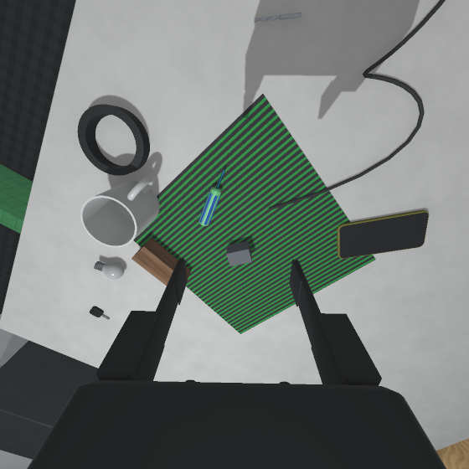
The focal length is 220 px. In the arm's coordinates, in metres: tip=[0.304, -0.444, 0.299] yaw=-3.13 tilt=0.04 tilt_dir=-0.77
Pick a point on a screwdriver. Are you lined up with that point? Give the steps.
Screwdriver: at (211, 203)
Going straight down, the gripper lands at: (242, 192)
Gap right in the image ≈ -0.052 m
Gap up in the image ≈ -0.014 m
Image right, in the arm's axes = (cos(yaw), sin(yaw)) = (cos(-3.13), sin(-3.13)) = (-1.000, -0.012)
Image up, in the arm's axes = (-sin(yaw), cos(yaw)) = (0.012, -1.000)
Move = gap right × image right + gap up × image up = -0.052 × (-1.000, -0.012) + (-0.014) × (0.012, -1.000) = (0.052, 0.015) m
New position = tip + move = (0.304, -0.444) + (0.052, 0.015) = (0.356, -0.429) m
Distance to move = √(0.052² + 0.015²) = 0.054 m
Lined up (within 0.02 m)? 0.054 ≥ 0.02, so no
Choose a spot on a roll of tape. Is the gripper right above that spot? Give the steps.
Roll of tape: at (92, 146)
Going straight down, the gripper lands at: (242, 192)
Gap right in the image ≈ -0.237 m
Gap up in the image ≈ 0.076 m
Image right, in the arm's axes = (cos(yaw), sin(yaw)) = (cos(-3.13), sin(-3.13)) = (-1.000, -0.012)
Image up, in the arm's axes = (-sin(yaw), cos(yaw)) = (0.012, -1.000)
Move = gap right × image right + gap up × image up = -0.237 × (-1.000, -0.012) + 0.076 × (0.012, -1.000) = (0.238, -0.073) m
New position = tip + move = (0.304, -0.444) + (0.238, -0.073) = (0.542, -0.517) m
Distance to move = √(0.238² + (-0.073)²) = 0.249 m
Lined up (within 0.02 m)? 0.249 ≥ 0.02, so no
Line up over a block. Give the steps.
Block: at (239, 254)
Going straight down, the gripper lands at: (242, 192)
Gap right in the image ≈ -0.005 m
Gap up in the image ≈ -0.104 m
Image right, in the arm's axes = (cos(yaw), sin(yaw)) = (cos(-3.13), sin(-3.13)) = (-1.000, -0.012)
Image up, in the arm's axes = (-sin(yaw), cos(yaw)) = (0.012, -1.000)
Move = gap right × image right + gap up × image up = -0.005 × (-1.000, -0.012) + (-0.104) × (0.012, -1.000) = (0.004, 0.104) m
New position = tip + move = (0.304, -0.444) + (0.004, 0.104) = (0.308, -0.340) m
Distance to move = √(0.004² + 0.104²) = 0.104 m
Lined up to begin with (within 0.02 m)? 0.104 ≥ 0.02, so no
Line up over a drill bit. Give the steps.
Drill bit: at (280, 17)
Going straight down, the gripper lands at: (242, 192)
Gap right in the image ≈ 0.044 m
Gap up in the image ≈ 0.226 m
Image right, in the arm's axes = (cos(yaw), sin(yaw)) = (cos(-3.13), sin(-3.13)) = (-1.000, -0.012)
Image up, in the arm's axes = (-sin(yaw), cos(yaw)) = (0.012, -1.000)
Move = gap right × image right + gap up × image up = 0.044 × (-1.000, -0.012) + 0.226 × (0.012, -1.000) = (-0.041, -0.227) m
New position = tip + move = (0.304, -0.444) + (-0.041, -0.227) = (0.263, -0.671) m
Distance to move = √((-0.041)² + (-0.227)²) = 0.231 m
Lined up to begin with (within 0.02 m)? 0.231 ≥ 0.02, so no
